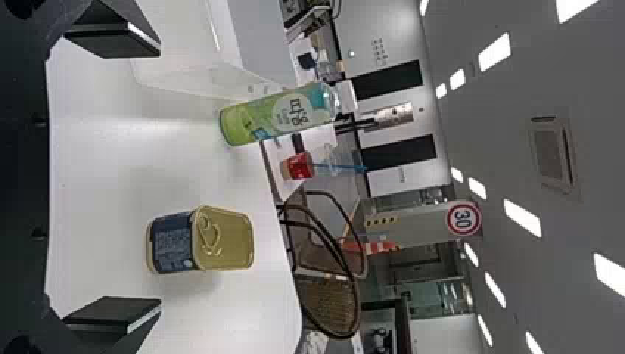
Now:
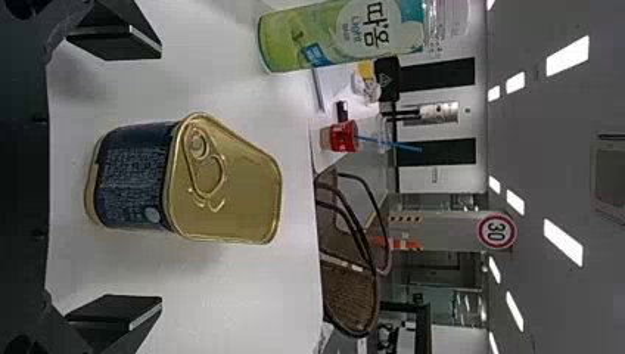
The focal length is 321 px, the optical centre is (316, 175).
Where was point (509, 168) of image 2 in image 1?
[466, 158]
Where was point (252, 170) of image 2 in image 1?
[233, 226]
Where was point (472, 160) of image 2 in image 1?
[433, 154]
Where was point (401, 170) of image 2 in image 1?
[369, 174]
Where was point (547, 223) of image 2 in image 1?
[507, 203]
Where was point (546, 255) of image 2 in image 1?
[511, 233]
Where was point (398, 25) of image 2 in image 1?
[312, 112]
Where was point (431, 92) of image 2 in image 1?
[384, 96]
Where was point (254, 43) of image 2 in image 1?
[217, 131]
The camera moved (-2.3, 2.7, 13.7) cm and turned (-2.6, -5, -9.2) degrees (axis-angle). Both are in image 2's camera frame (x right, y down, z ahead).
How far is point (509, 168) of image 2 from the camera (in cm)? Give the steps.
In image 1: (466, 158)
Lens distortion: small
Without the rotation = (466, 158) rotated by (2.6, 5, 9.2) degrees = (504, 170)
Shift in x = 504 - 509 = -5 px, too small to triangulate
Estimated depth ≈ 608.7 cm
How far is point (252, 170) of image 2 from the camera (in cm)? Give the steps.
In image 1: (233, 226)
Lens distortion: small
Without the rotation = (233, 226) rotated by (2.6, 5, 9.2) degrees = (257, 199)
Shift in y = 199 - 170 = 29 px
Pixels from centre = 199 - 175 = 24 px
Depth = (focal length * move down - pixels from centre * move ahead) / shift = (321 * 2.7 - 24 * 13.7) / 29 = (866.7 - 328.8) / 29 = 537.9 / 29 = 18.5 cm
